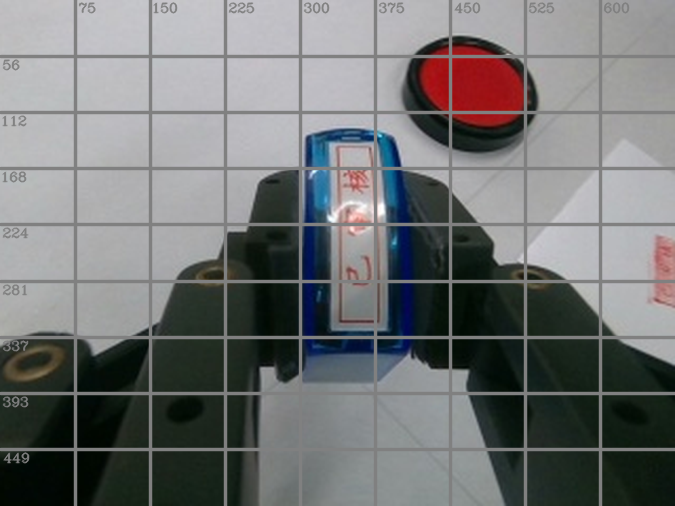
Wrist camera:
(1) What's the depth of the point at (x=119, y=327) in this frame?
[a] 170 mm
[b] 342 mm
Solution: a
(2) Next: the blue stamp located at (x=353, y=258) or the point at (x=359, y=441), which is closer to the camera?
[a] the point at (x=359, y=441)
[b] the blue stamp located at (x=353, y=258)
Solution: b
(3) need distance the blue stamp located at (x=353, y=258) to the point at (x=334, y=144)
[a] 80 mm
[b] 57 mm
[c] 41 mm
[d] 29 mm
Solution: d
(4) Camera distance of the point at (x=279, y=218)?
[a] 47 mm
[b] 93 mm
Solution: b
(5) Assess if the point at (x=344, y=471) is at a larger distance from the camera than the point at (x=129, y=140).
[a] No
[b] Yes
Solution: a
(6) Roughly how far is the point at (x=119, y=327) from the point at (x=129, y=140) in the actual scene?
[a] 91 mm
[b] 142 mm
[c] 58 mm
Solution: a
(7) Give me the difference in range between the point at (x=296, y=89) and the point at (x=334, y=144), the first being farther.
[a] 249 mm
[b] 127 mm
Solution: b
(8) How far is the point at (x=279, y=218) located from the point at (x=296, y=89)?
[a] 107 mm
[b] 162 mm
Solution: b
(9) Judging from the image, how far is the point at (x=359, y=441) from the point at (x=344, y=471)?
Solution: 11 mm
